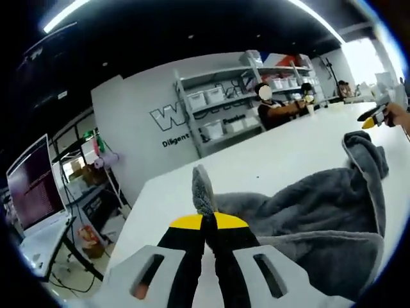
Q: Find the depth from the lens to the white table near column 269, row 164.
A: 18.5 in
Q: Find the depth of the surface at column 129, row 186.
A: 86.5 in
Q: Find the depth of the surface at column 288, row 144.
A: 22.8 in
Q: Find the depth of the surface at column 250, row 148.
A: 30.2 in
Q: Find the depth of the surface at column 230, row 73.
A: 90.6 in
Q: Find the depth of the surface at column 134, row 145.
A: 87.9 in
